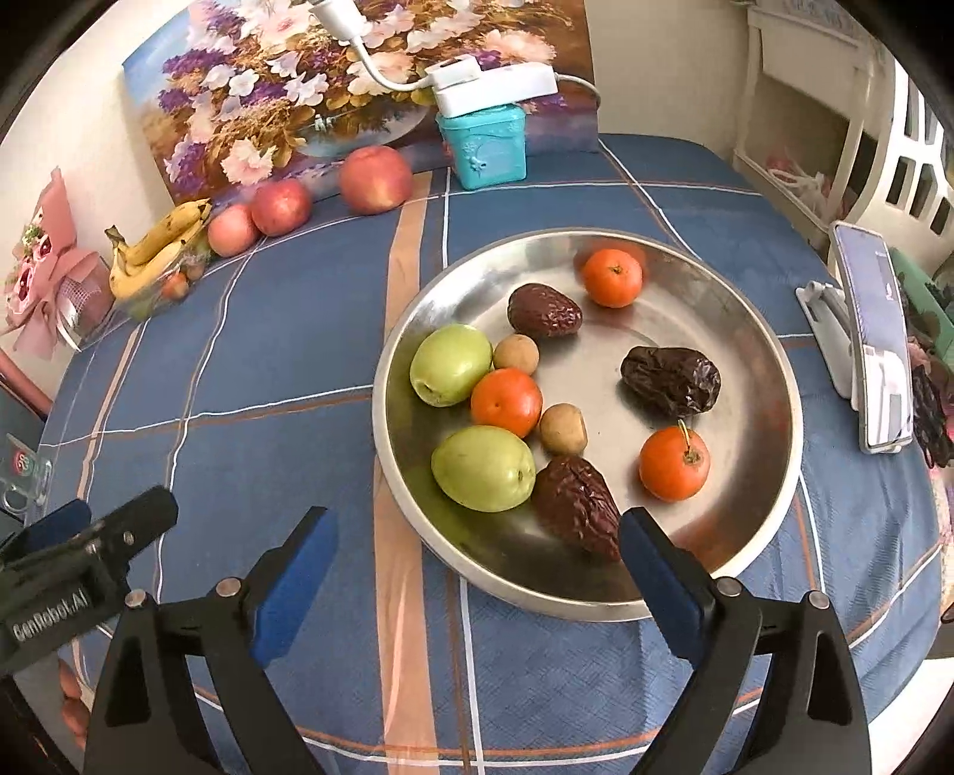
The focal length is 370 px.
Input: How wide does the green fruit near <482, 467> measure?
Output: About 0.048 meters
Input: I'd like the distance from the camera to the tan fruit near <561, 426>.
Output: About 0.172 meters
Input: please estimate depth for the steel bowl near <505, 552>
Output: About 0.155 meters
